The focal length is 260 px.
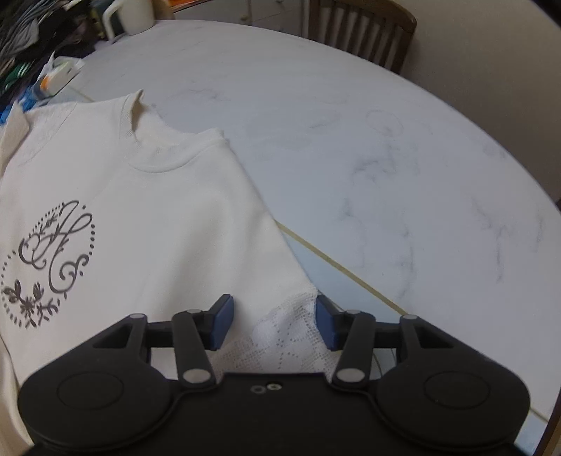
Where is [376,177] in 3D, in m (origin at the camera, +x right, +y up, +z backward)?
(0.087, 0.055, -0.209)

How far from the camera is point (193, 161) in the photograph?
20.9 centimetres

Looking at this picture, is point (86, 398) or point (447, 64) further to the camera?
point (447, 64)

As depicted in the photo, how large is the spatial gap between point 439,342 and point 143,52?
573 millimetres

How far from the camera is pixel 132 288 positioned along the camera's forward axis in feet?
0.52

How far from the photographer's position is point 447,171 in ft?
0.71

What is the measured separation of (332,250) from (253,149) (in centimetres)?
11.3

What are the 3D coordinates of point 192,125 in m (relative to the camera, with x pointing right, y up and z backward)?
(-0.082, 0.119, -0.241)

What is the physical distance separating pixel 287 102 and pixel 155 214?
17.8 cm

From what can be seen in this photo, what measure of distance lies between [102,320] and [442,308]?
243 millimetres

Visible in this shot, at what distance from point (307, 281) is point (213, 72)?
0.30 metres

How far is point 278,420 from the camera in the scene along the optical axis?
45 mm

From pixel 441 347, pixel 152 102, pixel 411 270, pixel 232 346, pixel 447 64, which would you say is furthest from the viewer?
pixel 447 64

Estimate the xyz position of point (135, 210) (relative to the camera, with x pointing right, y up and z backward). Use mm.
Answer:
(-112, 26, -193)

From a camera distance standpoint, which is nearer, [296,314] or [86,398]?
[86,398]

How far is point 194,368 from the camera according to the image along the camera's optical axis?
60 mm

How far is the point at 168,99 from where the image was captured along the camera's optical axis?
267mm

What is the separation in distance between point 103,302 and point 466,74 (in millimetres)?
1053

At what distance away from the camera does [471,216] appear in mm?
194

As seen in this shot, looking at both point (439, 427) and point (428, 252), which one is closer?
point (439, 427)

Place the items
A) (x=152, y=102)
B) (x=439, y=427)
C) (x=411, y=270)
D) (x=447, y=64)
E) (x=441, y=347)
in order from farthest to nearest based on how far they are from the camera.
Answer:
1. (x=447, y=64)
2. (x=152, y=102)
3. (x=411, y=270)
4. (x=441, y=347)
5. (x=439, y=427)

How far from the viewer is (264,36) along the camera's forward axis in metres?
0.35

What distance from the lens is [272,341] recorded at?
13.7 centimetres
